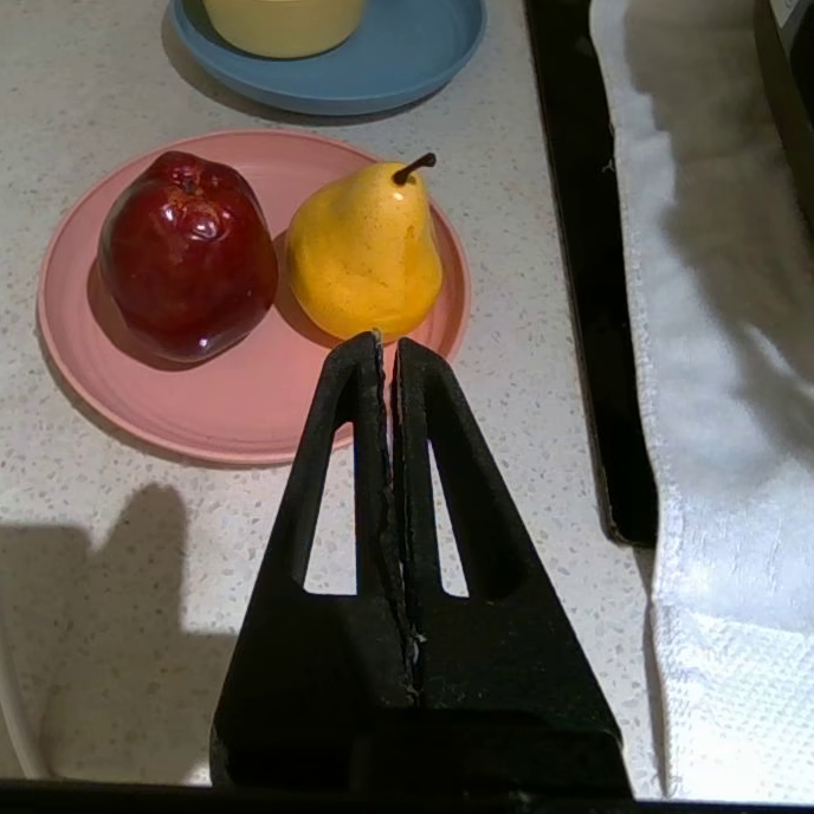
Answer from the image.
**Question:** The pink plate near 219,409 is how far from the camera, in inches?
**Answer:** The pink plate near 219,409 sits about 13.2 in away.

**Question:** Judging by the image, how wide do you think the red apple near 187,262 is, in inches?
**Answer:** Just about 2.7 in.

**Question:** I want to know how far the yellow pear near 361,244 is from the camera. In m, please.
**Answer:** Its depth is about 0.310 m.

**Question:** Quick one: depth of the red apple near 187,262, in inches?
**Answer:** The depth is 11.4 in.

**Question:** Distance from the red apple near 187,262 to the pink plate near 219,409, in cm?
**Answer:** About 7.2 cm.

